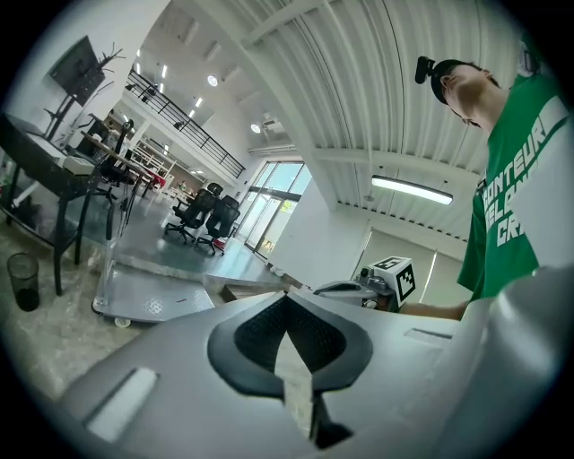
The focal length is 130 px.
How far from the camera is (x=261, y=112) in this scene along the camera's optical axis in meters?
5.25

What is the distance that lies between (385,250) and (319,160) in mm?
2601

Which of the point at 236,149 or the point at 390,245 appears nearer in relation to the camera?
the point at 390,245

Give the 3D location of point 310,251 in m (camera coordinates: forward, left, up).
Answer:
(3.675, -0.676, -0.675)

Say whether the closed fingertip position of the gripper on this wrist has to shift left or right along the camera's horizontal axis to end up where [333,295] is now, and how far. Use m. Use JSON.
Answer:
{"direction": "right", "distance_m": 0.071}

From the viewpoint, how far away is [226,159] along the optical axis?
253.82 inches

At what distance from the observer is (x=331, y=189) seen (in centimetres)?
316.6

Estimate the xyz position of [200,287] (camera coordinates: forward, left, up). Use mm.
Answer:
(1393, 1029, -726)

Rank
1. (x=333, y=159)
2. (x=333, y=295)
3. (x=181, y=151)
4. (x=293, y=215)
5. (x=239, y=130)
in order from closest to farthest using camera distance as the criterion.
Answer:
1. (x=333, y=295)
2. (x=333, y=159)
3. (x=293, y=215)
4. (x=181, y=151)
5. (x=239, y=130)

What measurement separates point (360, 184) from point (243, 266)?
297.7 centimetres

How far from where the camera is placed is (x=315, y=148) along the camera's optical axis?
2183 mm

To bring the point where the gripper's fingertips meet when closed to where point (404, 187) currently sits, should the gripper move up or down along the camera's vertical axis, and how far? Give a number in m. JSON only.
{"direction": "up", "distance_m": 0.591}

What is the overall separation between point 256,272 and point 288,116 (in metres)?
2.95

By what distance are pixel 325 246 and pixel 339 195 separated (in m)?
1.38

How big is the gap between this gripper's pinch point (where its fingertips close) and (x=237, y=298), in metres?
1.90

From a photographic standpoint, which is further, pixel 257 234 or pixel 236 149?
pixel 236 149

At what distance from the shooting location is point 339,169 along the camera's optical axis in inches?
95.14

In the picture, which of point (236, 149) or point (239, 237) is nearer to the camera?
point (239, 237)

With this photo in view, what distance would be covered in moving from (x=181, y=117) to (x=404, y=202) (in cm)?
846.3

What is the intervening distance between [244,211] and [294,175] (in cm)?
292.5

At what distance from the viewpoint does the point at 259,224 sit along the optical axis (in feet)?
18.40

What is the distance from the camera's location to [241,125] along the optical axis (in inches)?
243.68

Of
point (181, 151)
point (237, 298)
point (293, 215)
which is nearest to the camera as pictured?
point (237, 298)

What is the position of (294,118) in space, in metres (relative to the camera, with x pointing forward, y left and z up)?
(1.631, -0.119, 1.546)

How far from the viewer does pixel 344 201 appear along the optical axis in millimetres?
3468

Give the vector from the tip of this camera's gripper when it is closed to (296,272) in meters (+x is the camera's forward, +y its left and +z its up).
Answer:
(3.526, -0.273, -1.221)

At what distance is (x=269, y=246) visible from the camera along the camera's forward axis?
4886mm
